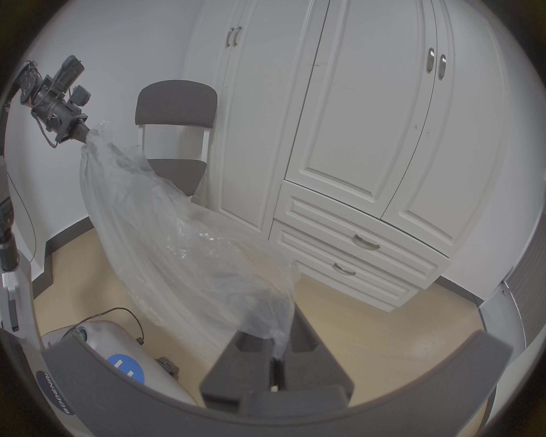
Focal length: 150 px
Q: Give me the range from the camera to pixel x=405, y=227. Report lengths in centimetres.
A: That's 42.7cm.
Q: ok so pixel x=359, y=133 and pixel x=388, y=290, which one is further away from the camera in this shot
A: Pixel x=388, y=290 is farther.
Q: What's the 3D distance pixel x=387, y=173 to pixel x=359, y=133? Report lengths in centimetres.
A: Just about 15.8cm.
Q: the depth at pixel x=348, y=282? Report lengths in centimetres.
A: The depth is 64.1cm.
